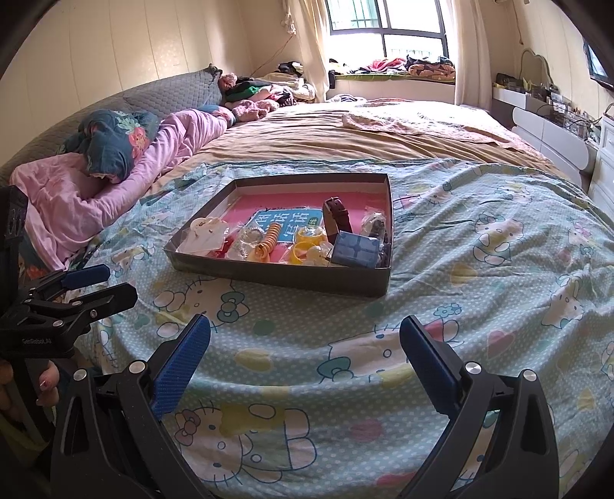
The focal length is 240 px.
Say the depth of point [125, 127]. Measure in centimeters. approx. 51.4 centimeters
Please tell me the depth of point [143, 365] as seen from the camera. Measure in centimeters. approx. 6.4 centimeters
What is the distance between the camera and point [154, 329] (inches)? approx. 9.2 inches
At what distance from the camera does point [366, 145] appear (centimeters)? approx. 61.0 centimeters
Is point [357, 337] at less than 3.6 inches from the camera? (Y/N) N
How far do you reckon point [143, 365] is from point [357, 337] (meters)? approx. 0.174 meters
